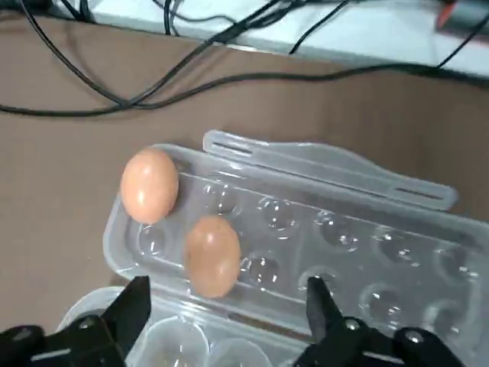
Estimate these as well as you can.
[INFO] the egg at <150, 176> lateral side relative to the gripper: left
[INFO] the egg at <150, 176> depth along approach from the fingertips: 67mm
